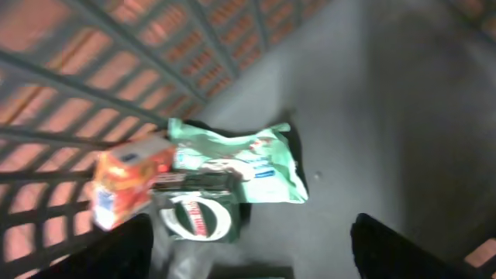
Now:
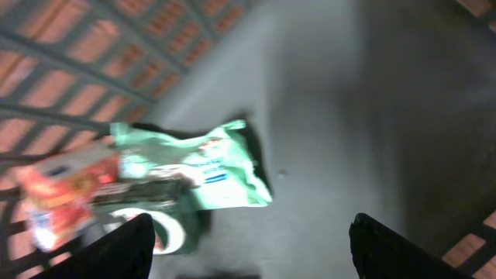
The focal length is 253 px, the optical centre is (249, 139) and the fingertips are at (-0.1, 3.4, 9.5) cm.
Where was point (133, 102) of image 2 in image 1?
[191, 101]
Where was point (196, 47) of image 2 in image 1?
[251, 54]
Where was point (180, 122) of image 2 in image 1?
[226, 121]
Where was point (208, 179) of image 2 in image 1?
[258, 174]
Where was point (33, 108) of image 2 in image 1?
[120, 101]
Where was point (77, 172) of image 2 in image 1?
[144, 160]
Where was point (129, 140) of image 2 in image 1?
[182, 135]
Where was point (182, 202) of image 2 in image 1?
[232, 194]
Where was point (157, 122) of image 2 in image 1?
[205, 121]
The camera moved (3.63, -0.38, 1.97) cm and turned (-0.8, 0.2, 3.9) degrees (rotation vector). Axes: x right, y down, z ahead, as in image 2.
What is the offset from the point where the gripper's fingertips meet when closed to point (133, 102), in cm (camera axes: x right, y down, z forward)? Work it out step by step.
In image 1: (191, 101)
Lens distortion: small
Corrected for the turn = (191, 101) rotated by (0.8, -0.2, -3.9) degrees = (187, 101)
Shift in x = 187 - 133 = 54 px
Pixels from centre = 187 - 249 = -62 px
Depth = (focal length * move right - pixels from centre * move ahead) / shift = (253 * 3.63 - (-62) * 1.97) / 54 = (918.39 - (-122.14)) / 54 = 1040.53 / 54 = 19.3 cm
Right of the camera = (x - centre x) * depth / focal length = (133 - 249) * 19.3 / 253 = -8.8 cm
Down from the camera = (y - centre y) * depth / focal length = (102 - 139) * 19.3 / 253 = -2.8 cm
Offset = (right, down, depth) - fingertips = (-8.8, -2.8, 19.3) - (-0.1, 3.4, 9.5) = (-8.7, -6.2, 9.8) cm
Between the fingers? no
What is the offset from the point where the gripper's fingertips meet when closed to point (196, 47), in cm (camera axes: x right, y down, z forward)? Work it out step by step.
In image 1: (251, 54)
Lens distortion: small
Corrected for the turn = (251, 54) rotated by (0.8, -0.2, -3.9) degrees = (244, 50)
Shift in x = 244 - 196 = 48 px
Pixels from centre = 244 - 249 = -5 px
Depth = (focal length * move right - pixels from centre * move ahead) / shift = (253 * 3.63 - (-5) * 1.97) / 48 = (918.39 - (-9.85)) / 48 = 928.24 / 48 = 19.3 cm
Right of the camera = (x - centre x) * depth / focal length = (196 - 249) * 19.3 / 253 = -4.0 cm
Down from the camera = (y - centre y) * depth / focal length = (47 - 139) * 19.3 / 253 = -7.0 cm
Offset = (right, down, depth) - fingertips = (-4.0, -7.0, 19.3) - (-0.1, 3.4, 9.5) = (-3.9, -10.4, 9.8) cm
Between the fingers? no
